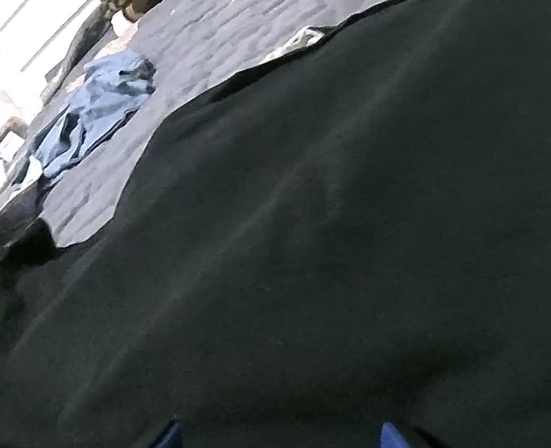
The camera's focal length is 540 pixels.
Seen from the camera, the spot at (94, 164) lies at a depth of 61.6 cm.
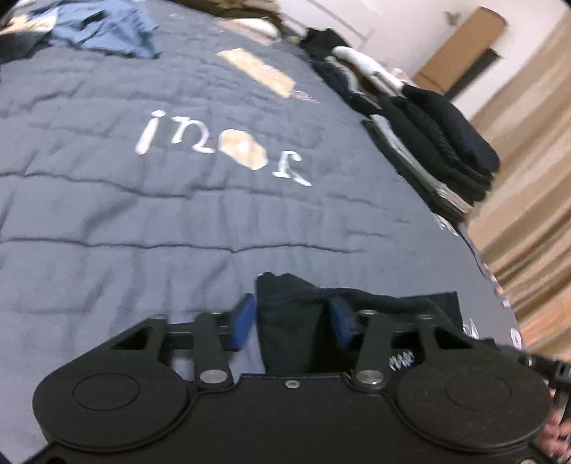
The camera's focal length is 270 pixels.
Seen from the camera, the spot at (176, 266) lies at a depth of 15.2 cm.
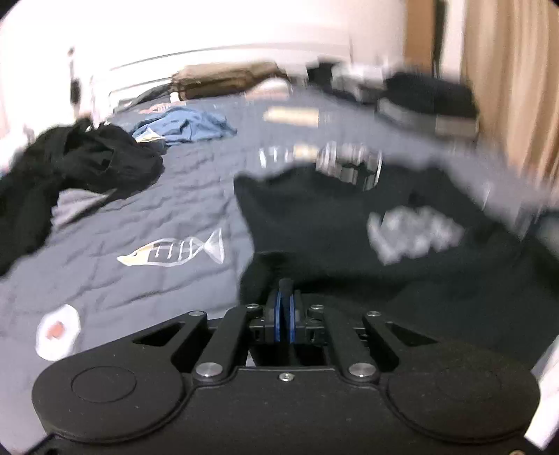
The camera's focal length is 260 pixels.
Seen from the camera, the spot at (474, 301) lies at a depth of 23.1 cm.
